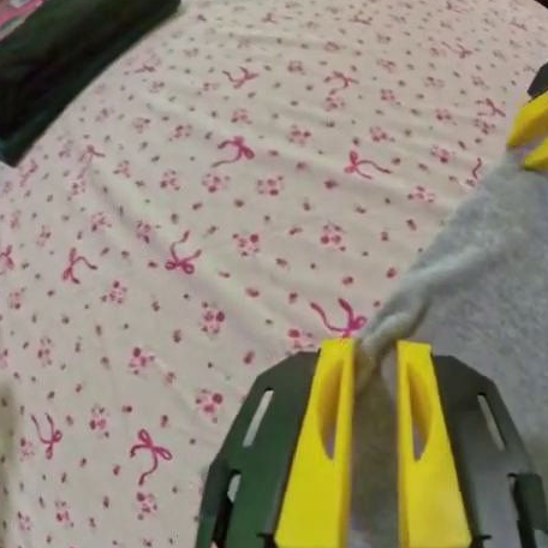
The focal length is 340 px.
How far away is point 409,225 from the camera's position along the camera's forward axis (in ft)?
0.927

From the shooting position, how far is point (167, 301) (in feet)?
0.954

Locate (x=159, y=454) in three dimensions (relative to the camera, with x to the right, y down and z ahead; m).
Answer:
(-0.100, 0.136, 0.245)

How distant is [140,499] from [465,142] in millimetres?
457

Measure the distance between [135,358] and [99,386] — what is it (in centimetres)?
4.4

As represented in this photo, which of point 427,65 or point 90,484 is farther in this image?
point 427,65

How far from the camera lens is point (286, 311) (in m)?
0.270

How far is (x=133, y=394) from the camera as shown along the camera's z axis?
0.874 feet

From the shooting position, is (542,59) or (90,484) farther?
(542,59)

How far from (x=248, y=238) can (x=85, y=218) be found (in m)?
0.186

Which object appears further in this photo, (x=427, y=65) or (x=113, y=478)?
(x=427, y=65)

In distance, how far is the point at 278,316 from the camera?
26.9 cm

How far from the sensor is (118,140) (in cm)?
38.1

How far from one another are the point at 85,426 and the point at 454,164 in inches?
16.61

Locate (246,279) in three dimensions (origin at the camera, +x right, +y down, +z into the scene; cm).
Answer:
(-2.3, 0.4, 28.6)

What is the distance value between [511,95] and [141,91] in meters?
0.467

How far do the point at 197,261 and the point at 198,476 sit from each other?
174 mm

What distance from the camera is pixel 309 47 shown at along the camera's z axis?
1.318 ft

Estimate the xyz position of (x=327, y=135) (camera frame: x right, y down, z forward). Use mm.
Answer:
(47, -142, 334)

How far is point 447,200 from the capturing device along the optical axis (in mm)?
286

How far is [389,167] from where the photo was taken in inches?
12.18
